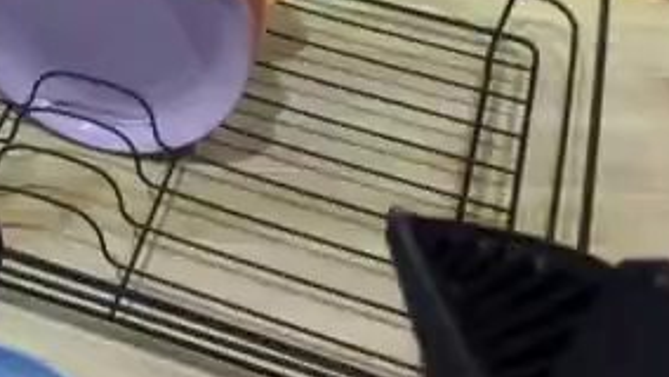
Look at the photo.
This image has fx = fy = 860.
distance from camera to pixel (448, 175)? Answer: Looks like 0.549 m.
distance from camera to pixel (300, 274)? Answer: Looks like 0.497 m.
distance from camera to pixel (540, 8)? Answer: Looks like 0.639 m.
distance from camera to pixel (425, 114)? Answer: Looks like 0.572 m.
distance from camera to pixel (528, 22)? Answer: Looks like 0.628 m.
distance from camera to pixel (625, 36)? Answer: Looks like 0.635 m.
